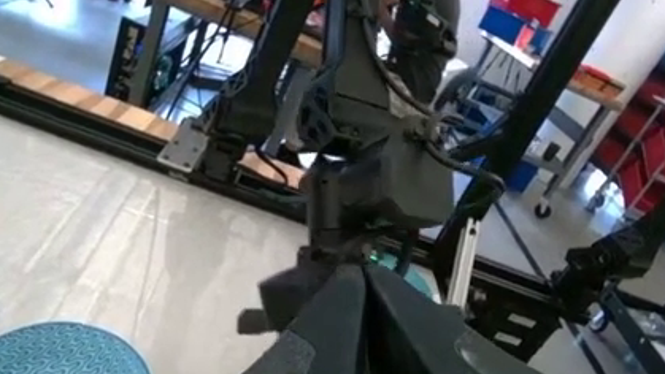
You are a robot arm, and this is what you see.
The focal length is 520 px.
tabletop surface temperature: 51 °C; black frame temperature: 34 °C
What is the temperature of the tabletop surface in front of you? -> 51 °C
Tell me which of pixel (356, 314) and pixel (411, 149) sits nearer to the lens. -> pixel (356, 314)
What's the camera depth reading for pixel (257, 224), in centimeters? Just the number. -> 73.8
What's the z-distance of pixel (121, 30) from the camera, in centimeters? Just the number. -> 262.5
Which is further off, the point at pixel (49, 371) or pixel (486, 271)? -> pixel (486, 271)
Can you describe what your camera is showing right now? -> I'm looking across a pale tabletop with a black frame along its edge, and the dark fingers of my gripper are at the bottom of the view. Black robotic equipment fills the middle, and a patterned blue round object sits in the lower left corner. Behind the table is a workshop-like room with carts, red and blue items and a person standing partly in view.
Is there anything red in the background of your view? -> Yes, there are red items in the background on the right side.
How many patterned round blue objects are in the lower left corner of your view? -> Just one.
